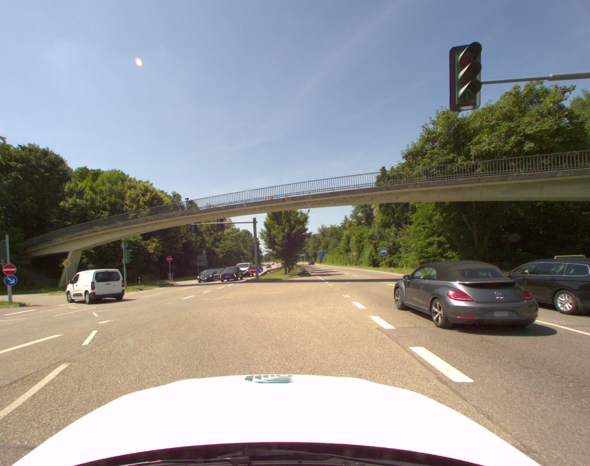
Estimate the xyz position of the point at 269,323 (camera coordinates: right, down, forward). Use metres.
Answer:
(-0.69, 2.33, 7.46)

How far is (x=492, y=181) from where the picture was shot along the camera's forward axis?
61.1ft

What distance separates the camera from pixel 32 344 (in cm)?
565

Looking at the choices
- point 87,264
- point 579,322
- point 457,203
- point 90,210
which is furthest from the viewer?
point 90,210

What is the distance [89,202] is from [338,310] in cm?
4086

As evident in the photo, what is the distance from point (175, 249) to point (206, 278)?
57.2 ft

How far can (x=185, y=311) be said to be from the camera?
9.62 metres

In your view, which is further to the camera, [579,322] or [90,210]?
[90,210]

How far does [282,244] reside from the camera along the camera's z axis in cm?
3271

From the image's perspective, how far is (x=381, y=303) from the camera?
35.0 feet

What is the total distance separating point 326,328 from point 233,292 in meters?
10.4

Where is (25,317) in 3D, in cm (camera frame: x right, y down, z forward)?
(-1085, 332, 1056)

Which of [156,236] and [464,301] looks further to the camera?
[156,236]

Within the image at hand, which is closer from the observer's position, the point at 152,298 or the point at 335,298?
the point at 335,298

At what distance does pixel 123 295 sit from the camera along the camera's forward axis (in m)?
14.6

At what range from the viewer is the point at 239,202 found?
77.6ft

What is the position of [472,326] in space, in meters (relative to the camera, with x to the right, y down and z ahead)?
(3.53, 1.89, 6.19)

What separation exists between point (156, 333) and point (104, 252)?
35200 mm

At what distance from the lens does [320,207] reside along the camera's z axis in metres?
23.6

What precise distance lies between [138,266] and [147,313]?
33.7 m

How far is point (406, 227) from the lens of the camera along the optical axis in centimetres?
3811

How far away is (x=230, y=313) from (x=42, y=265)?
43.0 meters

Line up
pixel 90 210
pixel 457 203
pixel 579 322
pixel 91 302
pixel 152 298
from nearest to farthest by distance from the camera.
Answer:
pixel 579 322 < pixel 91 302 < pixel 152 298 < pixel 457 203 < pixel 90 210
